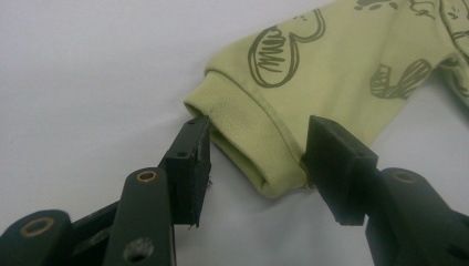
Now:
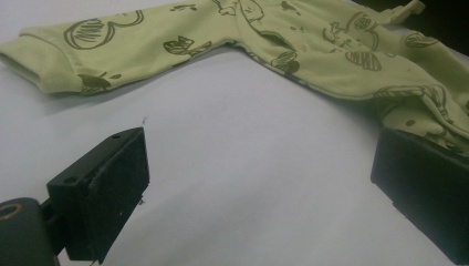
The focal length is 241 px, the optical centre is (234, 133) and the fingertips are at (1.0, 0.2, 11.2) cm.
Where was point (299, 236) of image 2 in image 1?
out of view
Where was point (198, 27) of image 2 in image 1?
[391, 38]
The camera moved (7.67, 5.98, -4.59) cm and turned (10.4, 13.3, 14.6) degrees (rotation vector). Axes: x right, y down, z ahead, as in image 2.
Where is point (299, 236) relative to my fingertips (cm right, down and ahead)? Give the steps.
In image 1: out of view, so can't triangulate
Depth by eye ≈ 12.4 cm
Right of the camera = (x - centre x) · depth / focal length = (299 - 234) · 12.4 / 241 = 3.3 cm
Down from the camera = (y - centre y) · depth / focal length = (236 - 133) · 12.4 / 241 = 5.3 cm
From the fingertips = (right, down, depth) - fingertips = (3.3, 5.3, 12.4) - (1.0, 0.2, 11.2) = (2.3, 5.1, 1.2) cm
Between the fingers? no
